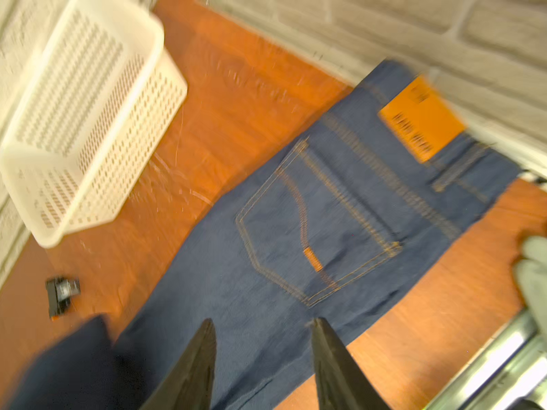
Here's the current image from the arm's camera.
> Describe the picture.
Folded blue denim with a stitched pocket and an orange label lies on a reddish-brown surface, near a white plastic basket and a small black object, with dark gripper fingers at the bottom edge.
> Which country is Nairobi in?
Nairobi is in Kenya.
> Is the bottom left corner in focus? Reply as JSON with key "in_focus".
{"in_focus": false}
> How far away from the viewer does point 438,314 sit?
about 25.0 centimeters
> How far is point 155,294 from me, looking through this camera?
about 35.2 centimeters
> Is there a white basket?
Yes, there is.
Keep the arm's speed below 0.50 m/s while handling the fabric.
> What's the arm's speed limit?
0.50 m/s
> Range to the point at 250,71?
about 35.7 centimeters
